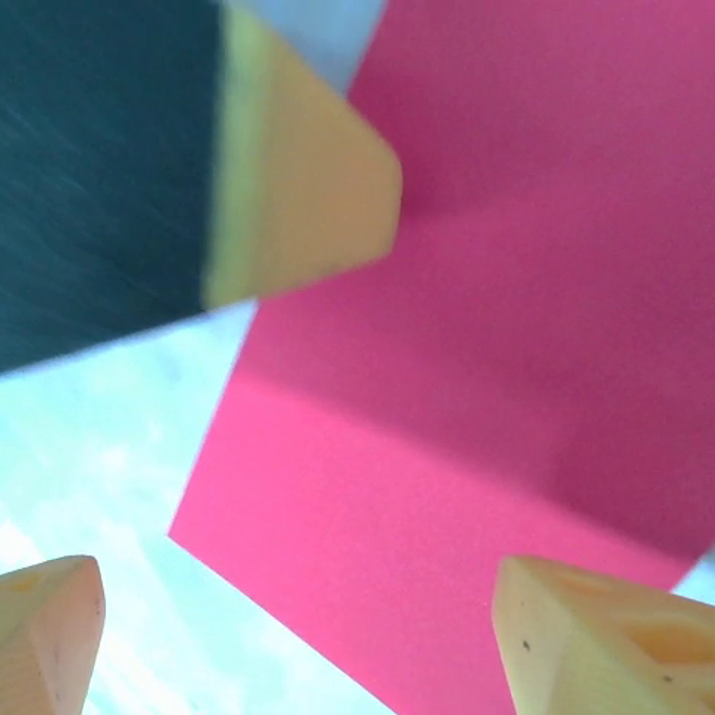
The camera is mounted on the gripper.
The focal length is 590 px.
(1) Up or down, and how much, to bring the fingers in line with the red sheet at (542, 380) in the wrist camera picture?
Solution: up 0.8 inches
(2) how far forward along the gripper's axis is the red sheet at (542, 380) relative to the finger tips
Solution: 1.2 inches
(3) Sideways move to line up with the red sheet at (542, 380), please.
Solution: right 1.8 inches
